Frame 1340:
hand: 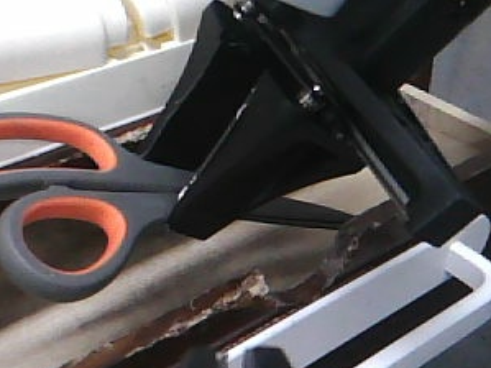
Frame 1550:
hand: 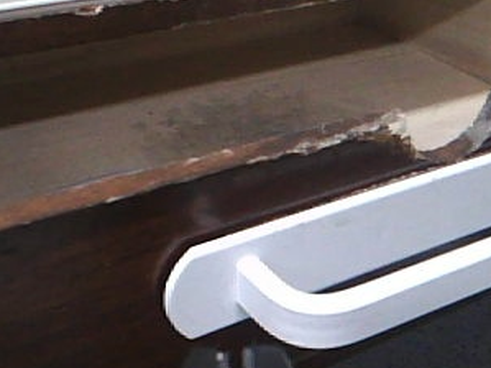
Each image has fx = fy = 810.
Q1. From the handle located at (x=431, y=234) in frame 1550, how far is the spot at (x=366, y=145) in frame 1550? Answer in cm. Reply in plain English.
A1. Between the handle located at (x=431, y=234) in frame 1550 and the spot at (x=366, y=145) in frame 1550, the distance is 4.1cm.

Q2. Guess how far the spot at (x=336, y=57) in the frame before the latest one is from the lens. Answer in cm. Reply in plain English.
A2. From the look of it, the spot at (x=336, y=57) in the frame before the latest one is 25.3cm from the camera.

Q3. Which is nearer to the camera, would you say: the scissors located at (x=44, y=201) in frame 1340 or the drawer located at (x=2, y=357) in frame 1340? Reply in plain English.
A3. Looking at the scissors located at (x=44, y=201) in frame 1340 and the drawer located at (x=2, y=357) in frame 1340, what sits nearer the lens is the scissors.

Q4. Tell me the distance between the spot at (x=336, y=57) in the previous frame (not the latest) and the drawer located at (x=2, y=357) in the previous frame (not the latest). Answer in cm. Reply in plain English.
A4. The straight-line distance between the spot at (x=336, y=57) in the previous frame (not the latest) and the drawer located at (x=2, y=357) in the previous frame (not the latest) is 18.7cm.

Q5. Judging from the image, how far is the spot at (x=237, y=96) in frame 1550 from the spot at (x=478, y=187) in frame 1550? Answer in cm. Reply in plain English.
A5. The straight-line distance between the spot at (x=237, y=96) in frame 1550 and the spot at (x=478, y=187) in frame 1550 is 17.8cm.

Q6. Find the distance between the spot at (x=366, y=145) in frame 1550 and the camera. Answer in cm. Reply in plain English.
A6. Looking through the camera, the spot at (x=366, y=145) in frame 1550 is about 23.2cm away.

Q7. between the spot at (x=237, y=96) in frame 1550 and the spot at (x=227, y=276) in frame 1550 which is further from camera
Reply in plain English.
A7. For the spot at (x=237, y=96) in frame 1550 versus the spot at (x=227, y=276) in frame 1550, the deeper object is the spot at (x=237, y=96) in frame 1550.

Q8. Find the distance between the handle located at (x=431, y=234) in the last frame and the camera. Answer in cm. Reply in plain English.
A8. From the look of it, the handle located at (x=431, y=234) in the last frame is 25.3cm from the camera.

